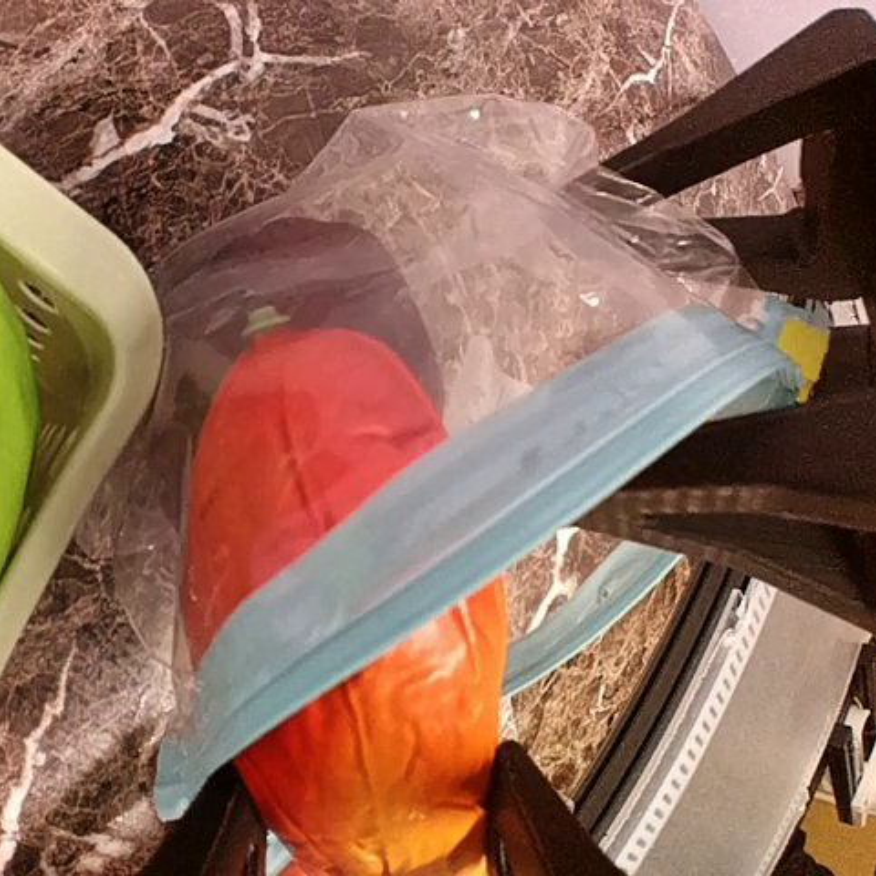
What horizontal-and-vertical displacement aligns the gripper with the orange-red toy fruit at (291, 457)?
A: left by 1 cm; up by 6 cm
B: left by 1 cm; down by 6 cm
A
